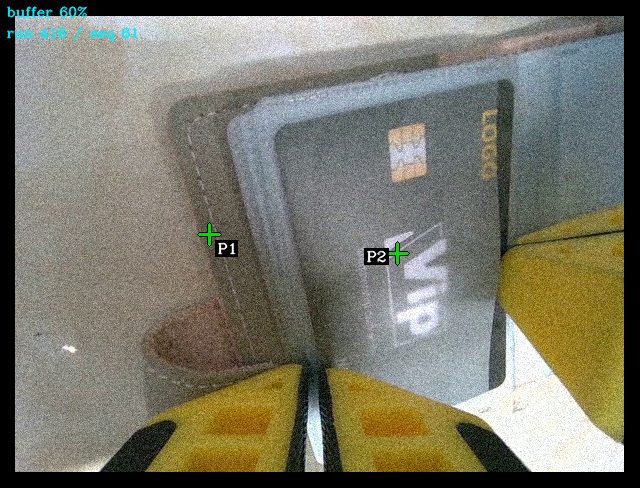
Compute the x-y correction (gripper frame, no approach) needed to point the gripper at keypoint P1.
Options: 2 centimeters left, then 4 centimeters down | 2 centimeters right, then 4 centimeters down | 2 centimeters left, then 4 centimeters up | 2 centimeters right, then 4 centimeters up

2 centimeters left, then 4 centimeters up

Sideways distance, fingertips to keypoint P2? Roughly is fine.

2 centimeters right.

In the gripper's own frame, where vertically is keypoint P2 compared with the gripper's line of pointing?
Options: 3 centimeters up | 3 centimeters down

3 centimeters up

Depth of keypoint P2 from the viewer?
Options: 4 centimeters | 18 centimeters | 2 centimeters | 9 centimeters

9 centimeters

